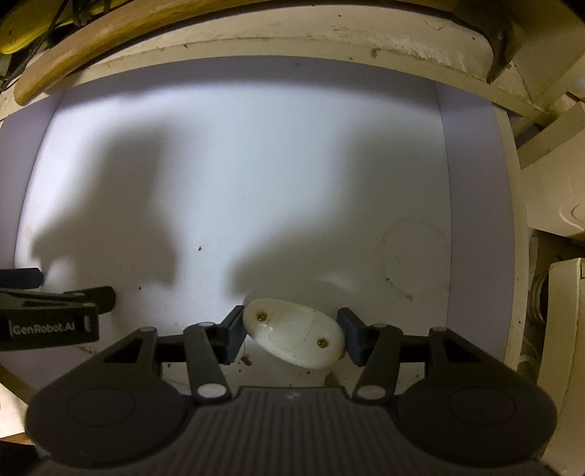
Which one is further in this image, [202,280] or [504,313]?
[202,280]

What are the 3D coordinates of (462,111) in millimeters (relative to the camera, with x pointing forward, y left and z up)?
(148, -122, 96)

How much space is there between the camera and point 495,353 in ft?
0.34

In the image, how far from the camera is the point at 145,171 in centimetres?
18.1

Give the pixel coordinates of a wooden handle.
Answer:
(91, 40)

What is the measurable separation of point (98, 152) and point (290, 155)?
0.17 meters

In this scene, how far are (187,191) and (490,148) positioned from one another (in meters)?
0.20

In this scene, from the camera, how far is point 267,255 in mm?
171

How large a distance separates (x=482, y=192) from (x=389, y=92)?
0.11 meters

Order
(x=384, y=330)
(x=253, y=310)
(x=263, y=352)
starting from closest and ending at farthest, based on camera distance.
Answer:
1. (x=384, y=330)
2. (x=253, y=310)
3. (x=263, y=352)

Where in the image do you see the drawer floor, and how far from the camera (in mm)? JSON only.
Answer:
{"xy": [219, 164], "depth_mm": 180}

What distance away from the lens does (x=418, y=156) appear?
0.18 metres

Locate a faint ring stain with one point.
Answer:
(409,252)

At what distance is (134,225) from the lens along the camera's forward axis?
6.91 inches

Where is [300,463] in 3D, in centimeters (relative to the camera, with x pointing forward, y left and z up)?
(3.6, -0.1, -3.7)

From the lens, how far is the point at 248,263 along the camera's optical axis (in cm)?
17.1

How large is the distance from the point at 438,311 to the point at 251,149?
172 millimetres

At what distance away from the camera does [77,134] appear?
0.19m

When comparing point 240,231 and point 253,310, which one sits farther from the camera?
point 240,231

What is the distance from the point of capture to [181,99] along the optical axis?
18.9cm
